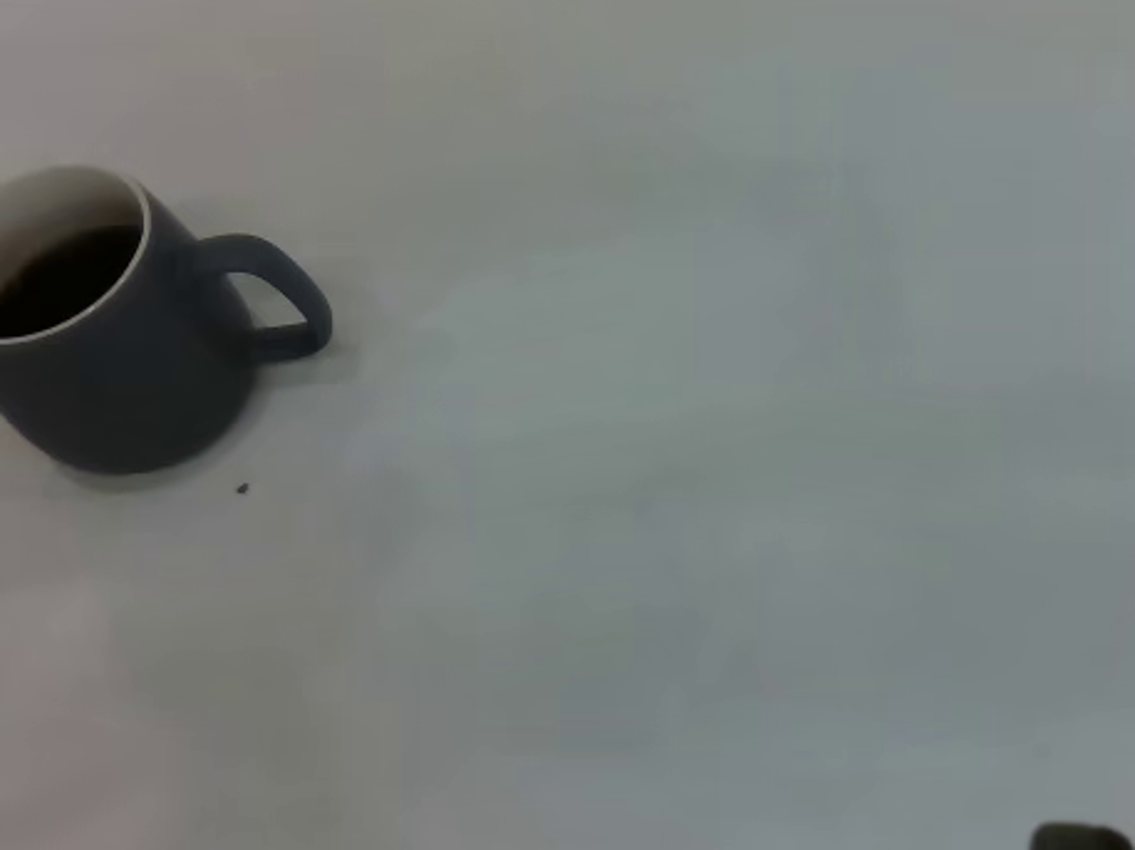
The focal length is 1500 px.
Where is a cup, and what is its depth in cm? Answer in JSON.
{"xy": [112, 343], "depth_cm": 50.7}
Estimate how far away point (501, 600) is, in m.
0.526
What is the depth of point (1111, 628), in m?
0.506
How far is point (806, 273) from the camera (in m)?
0.586
